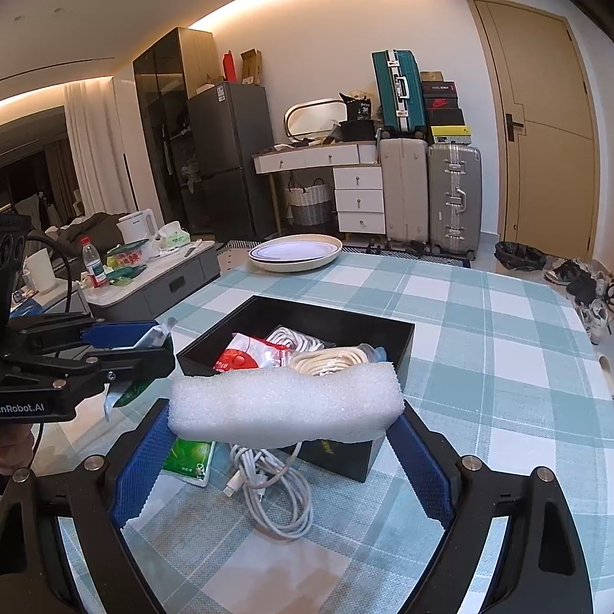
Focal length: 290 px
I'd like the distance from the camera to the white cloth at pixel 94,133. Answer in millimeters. 2363
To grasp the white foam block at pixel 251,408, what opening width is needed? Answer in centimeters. 3.1
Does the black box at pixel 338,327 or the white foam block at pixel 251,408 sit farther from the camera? black box
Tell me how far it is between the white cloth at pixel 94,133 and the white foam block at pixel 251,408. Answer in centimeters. 401.0
